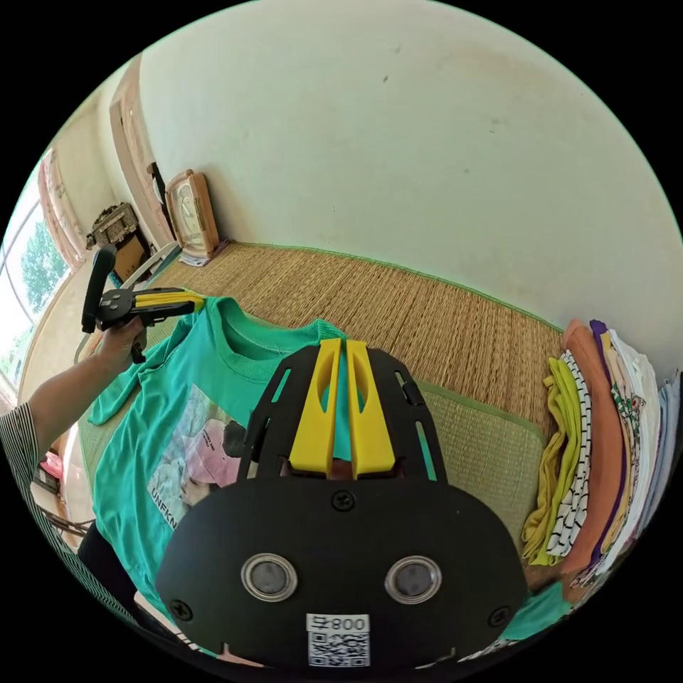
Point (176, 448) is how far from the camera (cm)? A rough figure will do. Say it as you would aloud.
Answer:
twenty-four centimetres
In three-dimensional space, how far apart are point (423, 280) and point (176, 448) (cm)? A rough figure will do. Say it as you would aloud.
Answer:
fifty-six centimetres
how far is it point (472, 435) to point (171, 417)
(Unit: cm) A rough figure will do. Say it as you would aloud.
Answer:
forty-eight centimetres
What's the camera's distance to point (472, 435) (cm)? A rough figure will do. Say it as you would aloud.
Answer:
twenty-one centimetres
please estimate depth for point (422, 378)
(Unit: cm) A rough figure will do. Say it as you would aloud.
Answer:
twenty-seven centimetres
